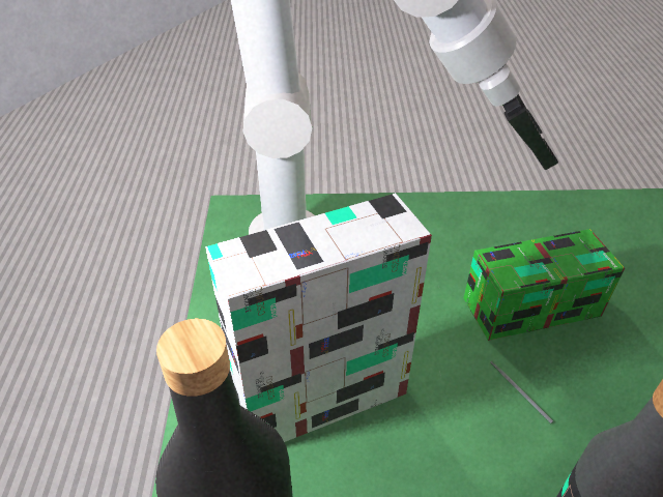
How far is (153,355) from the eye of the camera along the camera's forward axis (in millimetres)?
1619

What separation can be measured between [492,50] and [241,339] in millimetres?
342

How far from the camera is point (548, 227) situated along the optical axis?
77.4cm

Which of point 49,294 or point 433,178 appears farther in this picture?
point 433,178

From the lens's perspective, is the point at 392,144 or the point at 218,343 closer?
the point at 218,343

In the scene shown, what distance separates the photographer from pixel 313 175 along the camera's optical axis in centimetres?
223.2

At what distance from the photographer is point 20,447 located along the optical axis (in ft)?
4.650

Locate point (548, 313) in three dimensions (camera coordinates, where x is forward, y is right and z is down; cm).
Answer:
(63.2, 23.0, 6.9)

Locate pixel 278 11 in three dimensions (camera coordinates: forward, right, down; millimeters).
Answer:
(521, -47, -209)

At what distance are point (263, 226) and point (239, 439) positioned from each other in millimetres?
434

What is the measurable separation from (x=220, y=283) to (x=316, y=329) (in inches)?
3.55

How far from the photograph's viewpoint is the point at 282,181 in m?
0.641

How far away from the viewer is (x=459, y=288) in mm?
694

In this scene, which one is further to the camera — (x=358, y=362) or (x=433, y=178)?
(x=433, y=178)

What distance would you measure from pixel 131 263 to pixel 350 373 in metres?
1.515

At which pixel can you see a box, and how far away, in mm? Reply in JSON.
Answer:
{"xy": [322, 312], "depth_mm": 448}

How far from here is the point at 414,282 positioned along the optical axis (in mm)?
473

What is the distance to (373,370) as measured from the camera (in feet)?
1.749
